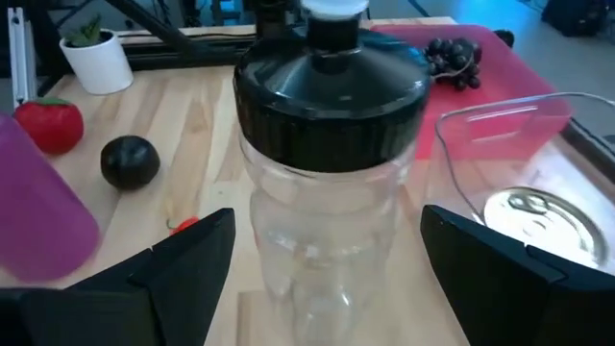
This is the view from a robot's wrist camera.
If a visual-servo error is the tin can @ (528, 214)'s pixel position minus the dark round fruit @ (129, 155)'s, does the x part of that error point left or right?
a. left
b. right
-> b
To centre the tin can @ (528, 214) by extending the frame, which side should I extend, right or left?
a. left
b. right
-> b
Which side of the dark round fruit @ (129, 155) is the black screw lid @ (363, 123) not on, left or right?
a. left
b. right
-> a
